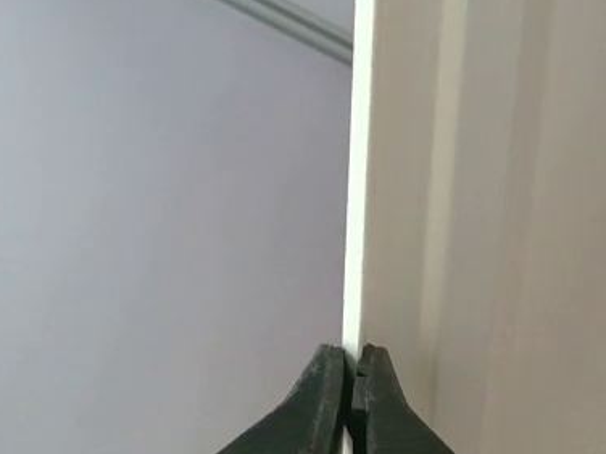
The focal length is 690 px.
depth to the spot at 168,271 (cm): 85.6
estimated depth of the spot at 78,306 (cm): 83.4
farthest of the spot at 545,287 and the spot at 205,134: spot at 205,134
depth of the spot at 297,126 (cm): 89.8
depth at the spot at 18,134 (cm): 83.5
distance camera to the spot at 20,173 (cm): 83.2
